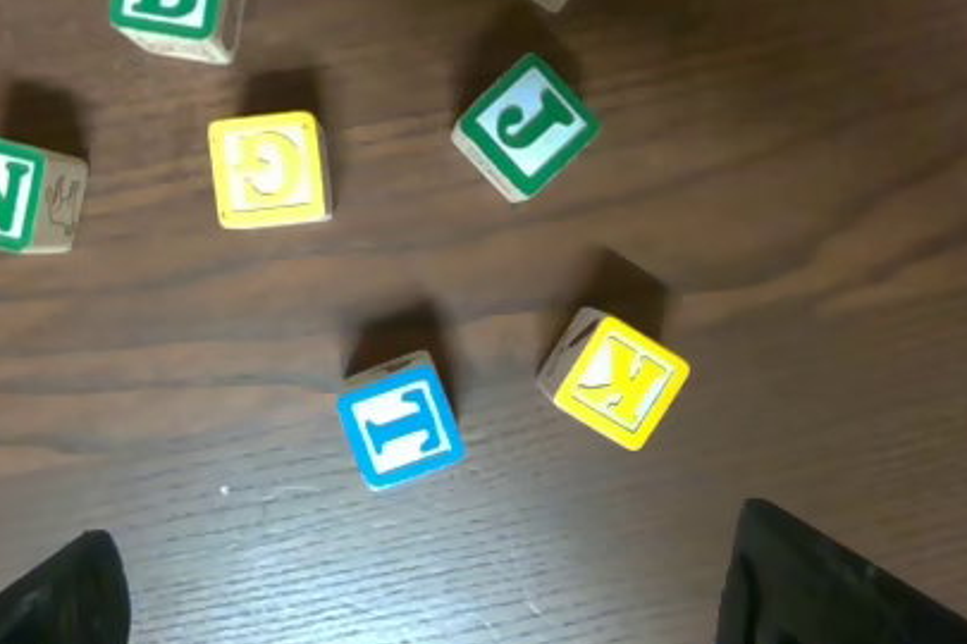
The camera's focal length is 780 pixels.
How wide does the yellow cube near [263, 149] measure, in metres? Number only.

0.031

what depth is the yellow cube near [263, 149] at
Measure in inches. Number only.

8.5

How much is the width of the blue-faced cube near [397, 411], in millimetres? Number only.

30

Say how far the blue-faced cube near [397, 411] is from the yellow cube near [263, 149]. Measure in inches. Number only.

3.3

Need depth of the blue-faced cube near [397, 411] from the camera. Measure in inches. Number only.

8.8

